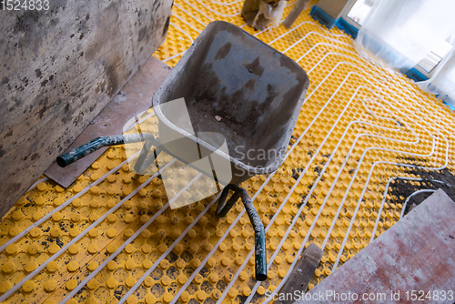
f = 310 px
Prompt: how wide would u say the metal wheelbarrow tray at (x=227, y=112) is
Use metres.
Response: Somewhere near 0.692 m.

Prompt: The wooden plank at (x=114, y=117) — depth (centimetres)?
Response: Around 169.8 cm.

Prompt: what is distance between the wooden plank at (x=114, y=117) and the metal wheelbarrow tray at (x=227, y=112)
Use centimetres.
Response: That's roughly 61.6 cm.

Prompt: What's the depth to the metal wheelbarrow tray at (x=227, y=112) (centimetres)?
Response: Estimated at 168.7 cm.

